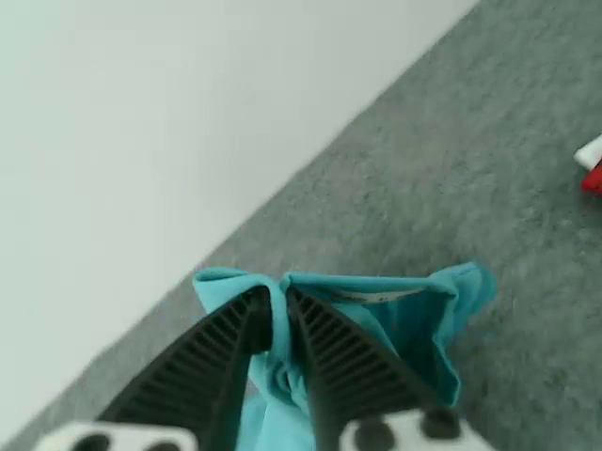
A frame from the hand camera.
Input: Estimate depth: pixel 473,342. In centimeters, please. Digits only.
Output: 34.7
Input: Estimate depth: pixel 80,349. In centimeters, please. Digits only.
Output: 48.2
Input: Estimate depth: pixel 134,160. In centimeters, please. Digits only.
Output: 41.7
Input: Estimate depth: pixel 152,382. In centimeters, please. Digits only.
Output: 9.1
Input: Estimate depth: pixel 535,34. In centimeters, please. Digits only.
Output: 49.1
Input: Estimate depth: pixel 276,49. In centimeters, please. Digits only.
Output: 44.6
